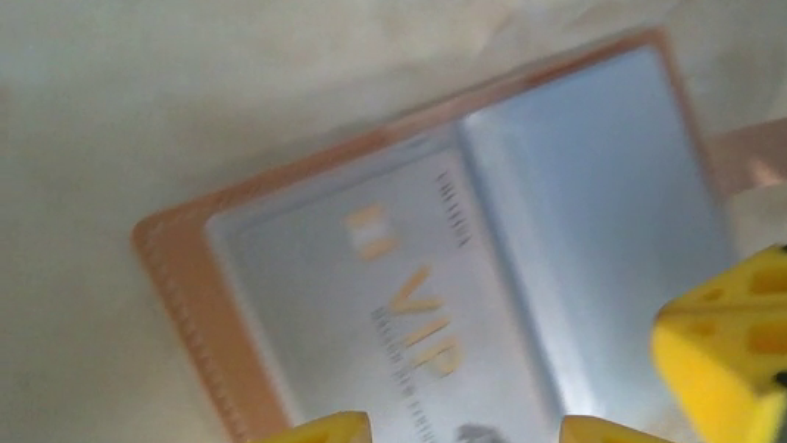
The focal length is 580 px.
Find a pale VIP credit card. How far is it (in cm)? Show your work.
Position in the image: (390, 315)
Opposite edges: (288, 407), (521, 313)
Size in pixels = √((521 - 288)² + (407 - 313)²) = 251 px
Physical size ≈ 6.0 cm
Distance = focal length · physical size / size in pixels = 580 · 6.0 / 251 = 13.9 cm
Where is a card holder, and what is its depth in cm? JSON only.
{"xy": [603, 183], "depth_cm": 16.3}
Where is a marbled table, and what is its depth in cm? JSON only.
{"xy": [191, 36], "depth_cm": 11.8}
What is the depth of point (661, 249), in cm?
17.3
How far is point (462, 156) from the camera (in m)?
0.14
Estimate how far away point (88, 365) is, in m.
0.11
